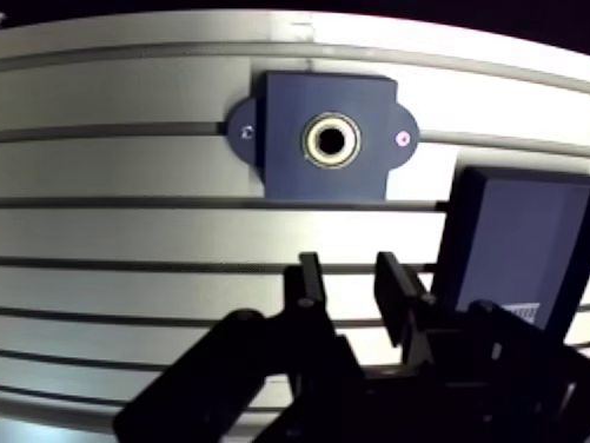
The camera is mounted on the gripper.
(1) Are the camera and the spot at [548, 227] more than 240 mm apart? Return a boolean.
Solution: True
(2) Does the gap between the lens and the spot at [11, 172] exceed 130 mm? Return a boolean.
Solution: True
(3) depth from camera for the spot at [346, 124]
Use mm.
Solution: 252 mm.
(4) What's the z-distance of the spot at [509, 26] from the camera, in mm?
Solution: 260 mm.
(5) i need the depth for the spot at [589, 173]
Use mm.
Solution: 305 mm.
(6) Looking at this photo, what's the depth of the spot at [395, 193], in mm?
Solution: 299 mm.
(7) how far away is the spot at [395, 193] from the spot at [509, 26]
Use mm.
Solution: 142 mm.
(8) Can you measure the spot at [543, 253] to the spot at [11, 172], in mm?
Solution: 406 mm.
